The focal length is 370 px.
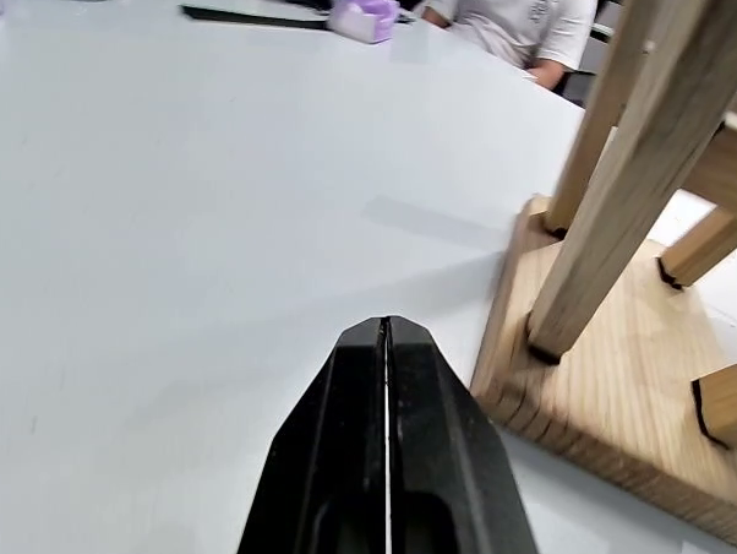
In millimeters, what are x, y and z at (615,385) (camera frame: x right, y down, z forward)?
(118, 52, 172)

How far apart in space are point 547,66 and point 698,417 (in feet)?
4.130

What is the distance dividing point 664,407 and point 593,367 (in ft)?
0.115

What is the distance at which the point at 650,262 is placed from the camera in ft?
0.891

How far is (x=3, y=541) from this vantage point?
0.104 m

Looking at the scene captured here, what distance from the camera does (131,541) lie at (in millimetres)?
112

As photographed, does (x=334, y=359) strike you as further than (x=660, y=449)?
No

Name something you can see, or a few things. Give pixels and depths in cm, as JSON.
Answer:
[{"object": "seat board", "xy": [610, 390], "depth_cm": 17.0}]

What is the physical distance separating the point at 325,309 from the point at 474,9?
1.350 metres

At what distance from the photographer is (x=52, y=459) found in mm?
123

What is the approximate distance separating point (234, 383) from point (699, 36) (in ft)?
0.620

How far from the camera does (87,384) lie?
14.4cm

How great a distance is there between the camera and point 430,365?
7.2 centimetres

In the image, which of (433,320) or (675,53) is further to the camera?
(433,320)

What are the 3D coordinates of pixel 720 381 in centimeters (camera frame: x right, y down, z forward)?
(16.6, 4.9, 16.8)

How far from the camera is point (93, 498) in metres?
0.118

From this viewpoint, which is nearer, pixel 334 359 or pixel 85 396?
pixel 334 359

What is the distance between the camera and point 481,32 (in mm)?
1202
